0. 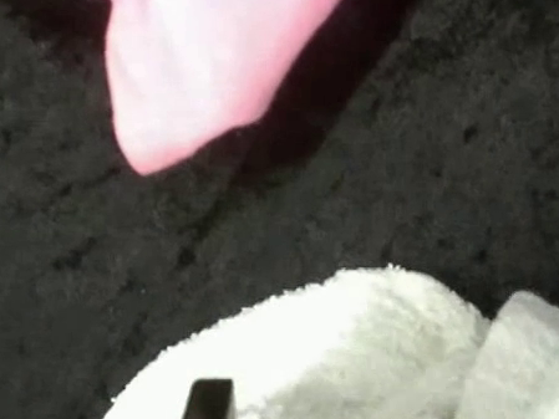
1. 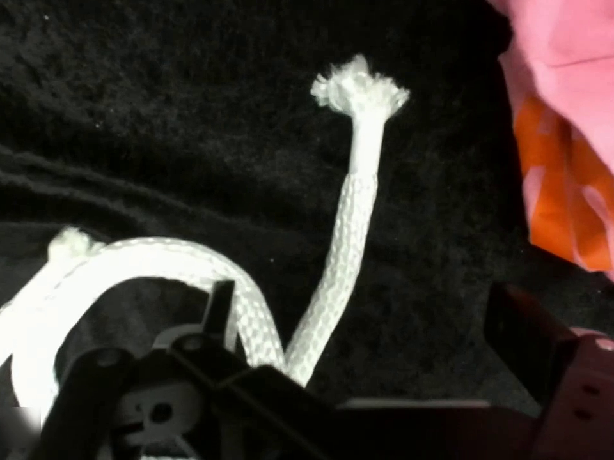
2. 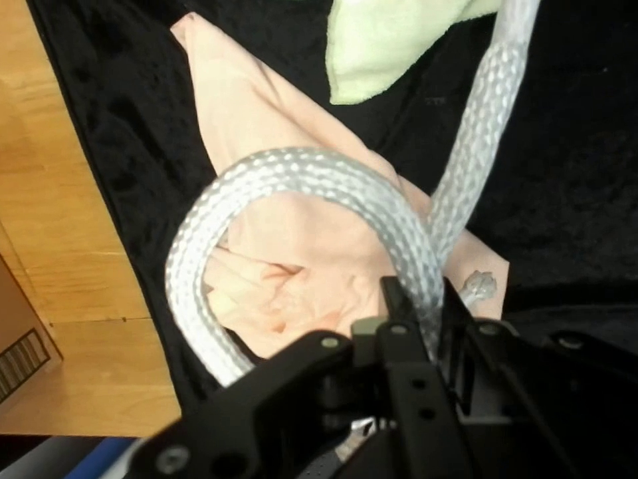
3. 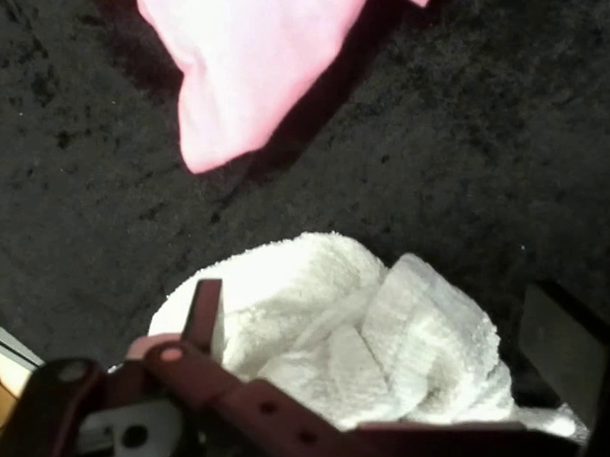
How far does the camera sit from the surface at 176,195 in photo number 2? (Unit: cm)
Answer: roughly 39.1 centimetres
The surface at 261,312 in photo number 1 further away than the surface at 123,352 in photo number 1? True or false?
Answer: true
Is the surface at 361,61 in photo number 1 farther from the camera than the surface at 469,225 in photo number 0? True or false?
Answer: false
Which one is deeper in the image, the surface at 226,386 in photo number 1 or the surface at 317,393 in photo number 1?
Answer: the surface at 317,393 in photo number 1
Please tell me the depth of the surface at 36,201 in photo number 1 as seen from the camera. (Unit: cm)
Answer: roughly 16.2 centimetres
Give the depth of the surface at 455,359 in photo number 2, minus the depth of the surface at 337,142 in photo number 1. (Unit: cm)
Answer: -4.3 centimetres
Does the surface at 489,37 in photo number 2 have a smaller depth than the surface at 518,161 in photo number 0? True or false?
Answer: false
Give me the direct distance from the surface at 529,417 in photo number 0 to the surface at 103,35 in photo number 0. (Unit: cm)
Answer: roughly 14.0 centimetres
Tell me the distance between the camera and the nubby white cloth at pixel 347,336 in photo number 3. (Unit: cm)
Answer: roughly 17.5 centimetres
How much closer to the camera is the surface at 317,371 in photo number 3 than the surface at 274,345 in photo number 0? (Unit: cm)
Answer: 4.5 centimetres
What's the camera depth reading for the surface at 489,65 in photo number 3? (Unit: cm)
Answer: roughly 21.3 centimetres
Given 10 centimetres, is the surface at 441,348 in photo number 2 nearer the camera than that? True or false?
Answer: false
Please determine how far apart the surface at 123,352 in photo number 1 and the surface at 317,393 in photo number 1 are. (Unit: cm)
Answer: roughly 10.5 centimetres
